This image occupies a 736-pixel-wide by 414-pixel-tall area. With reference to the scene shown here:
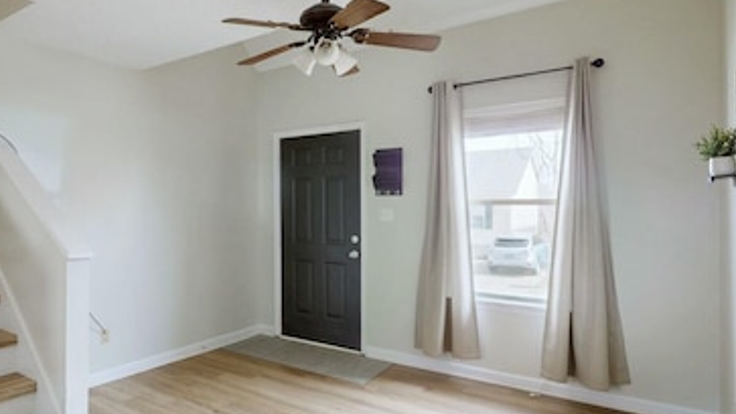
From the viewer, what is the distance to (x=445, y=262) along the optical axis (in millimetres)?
4006

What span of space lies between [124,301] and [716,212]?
3.99 m

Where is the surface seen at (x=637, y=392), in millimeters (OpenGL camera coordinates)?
(1653, -1189, -3609)

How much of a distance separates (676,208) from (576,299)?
793mm

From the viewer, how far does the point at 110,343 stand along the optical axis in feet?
11.5

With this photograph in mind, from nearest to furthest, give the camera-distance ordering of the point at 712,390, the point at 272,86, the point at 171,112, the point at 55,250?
1. the point at 55,250
2. the point at 712,390
3. the point at 171,112
4. the point at 272,86

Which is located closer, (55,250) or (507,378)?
(55,250)

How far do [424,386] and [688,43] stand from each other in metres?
2.78

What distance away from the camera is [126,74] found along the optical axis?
369cm

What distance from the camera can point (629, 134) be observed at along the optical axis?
3592mm

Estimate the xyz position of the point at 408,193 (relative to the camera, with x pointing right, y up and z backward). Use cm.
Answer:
(28, 11, -429)

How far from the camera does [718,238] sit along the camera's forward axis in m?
3.39

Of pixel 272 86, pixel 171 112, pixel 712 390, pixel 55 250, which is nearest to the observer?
pixel 55 250

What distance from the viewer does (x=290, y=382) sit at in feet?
12.4

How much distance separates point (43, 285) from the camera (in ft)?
7.58

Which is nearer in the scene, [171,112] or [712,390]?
[712,390]

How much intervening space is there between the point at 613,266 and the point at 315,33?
8.23 ft

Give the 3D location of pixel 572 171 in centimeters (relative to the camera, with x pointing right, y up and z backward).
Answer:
(128, 23, -361)

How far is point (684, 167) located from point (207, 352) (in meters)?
3.78

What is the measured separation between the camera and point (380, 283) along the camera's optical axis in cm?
442

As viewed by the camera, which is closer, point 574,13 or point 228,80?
point 574,13

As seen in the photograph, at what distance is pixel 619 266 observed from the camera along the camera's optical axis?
3622 millimetres

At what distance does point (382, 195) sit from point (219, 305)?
1850 millimetres
